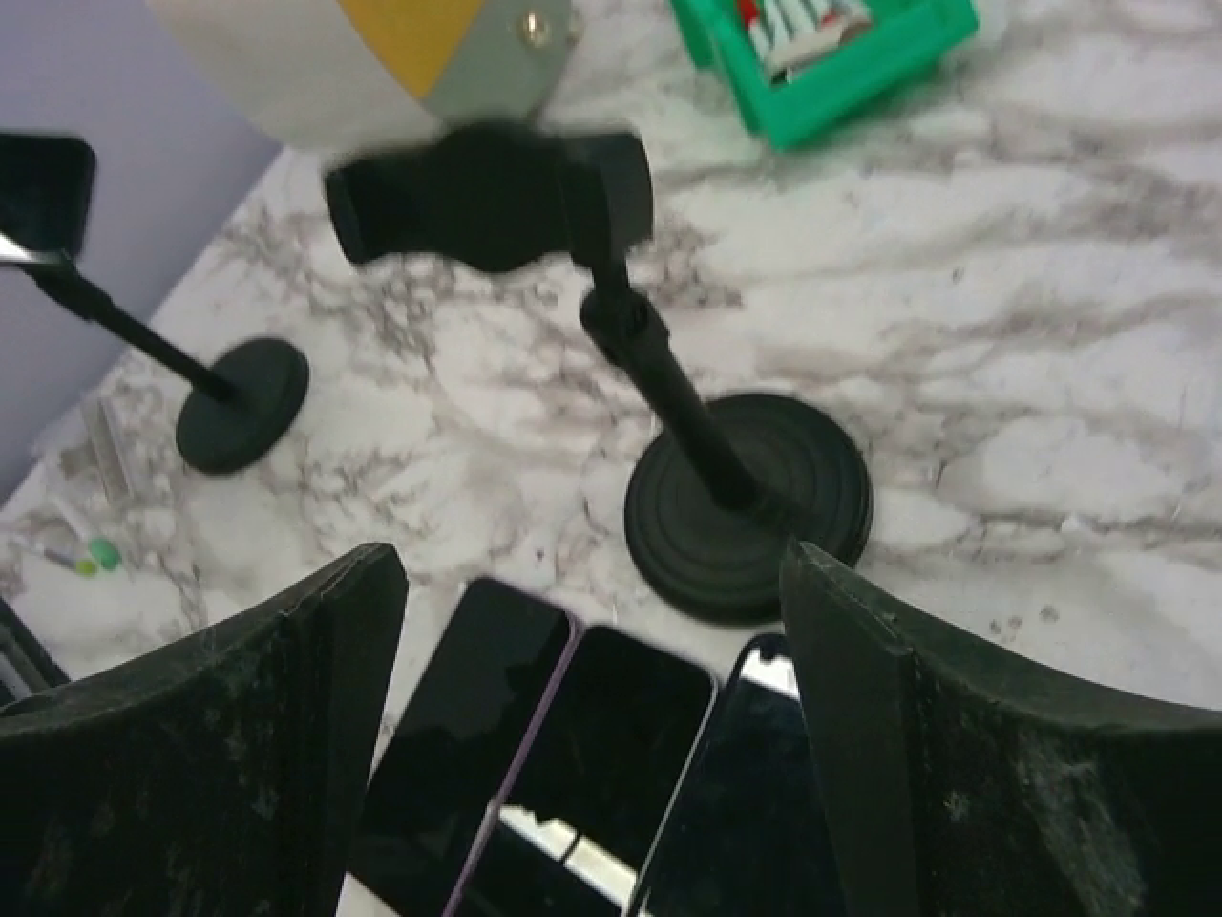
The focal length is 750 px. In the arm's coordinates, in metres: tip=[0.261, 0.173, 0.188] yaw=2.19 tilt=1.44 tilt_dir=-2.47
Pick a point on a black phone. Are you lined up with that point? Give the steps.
Black phone: at (600, 778)
Where the gripper would land if it went straight down: (784, 734)
Gap right in the image: about -0.077 m
Gap up in the image: about -0.009 m
Image right, in the arm's axes = (cos(yaw), sin(yaw)) = (cos(2.19), sin(2.19)) = (-0.580, 0.814)
Image up, in the arm's axes = (-sin(yaw), cos(yaw)) = (-0.814, -0.580)
Move = gap right * image right + gap up * image up = -0.077 * (-0.580, 0.814) + (-0.009) * (-0.814, -0.580) = (0.052, -0.057) m
Target = tip + move = (0.261, 0.173) + (0.052, -0.057) = (0.313, 0.116) m
Distance to move = sqrt(0.052^2 + (-0.057)^2) = 0.077 m
Lined up (within 0.02 m)? 0.077 >= 0.02, so no
